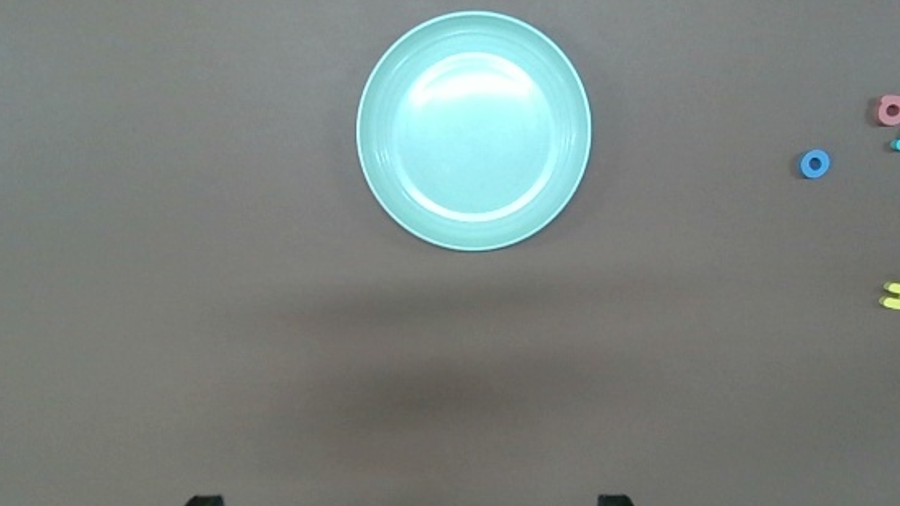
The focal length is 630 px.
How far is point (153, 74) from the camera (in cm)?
55.0
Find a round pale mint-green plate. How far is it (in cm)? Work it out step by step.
Position in the image: (474, 121)
Edge pixels: (473, 12), (473, 249)
Span in the image = 249 − 12 = 237 px
Physical span ≈ 19.8 cm
Depth = focal length × physical span / span in the image = 630 × 19.8 / 237 = 52.6 cm
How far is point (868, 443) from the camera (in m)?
0.614
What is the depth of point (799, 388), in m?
0.603
